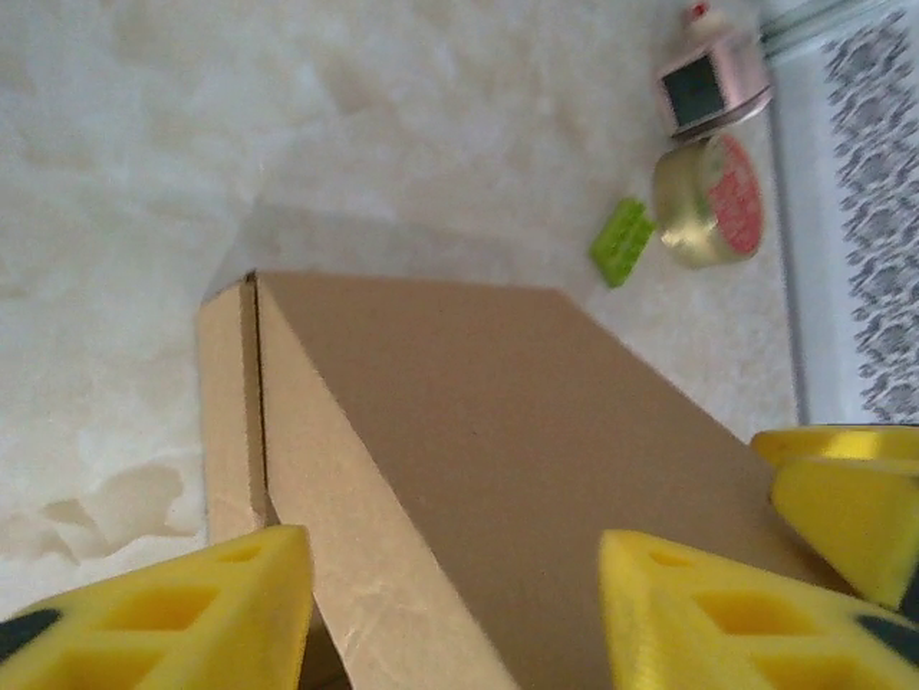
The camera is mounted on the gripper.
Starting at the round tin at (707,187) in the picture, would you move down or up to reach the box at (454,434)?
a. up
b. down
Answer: b.
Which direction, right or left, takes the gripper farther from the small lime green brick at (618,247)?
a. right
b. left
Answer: b.
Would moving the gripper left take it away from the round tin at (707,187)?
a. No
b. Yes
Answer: b.
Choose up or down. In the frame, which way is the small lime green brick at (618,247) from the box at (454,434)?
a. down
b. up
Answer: b.
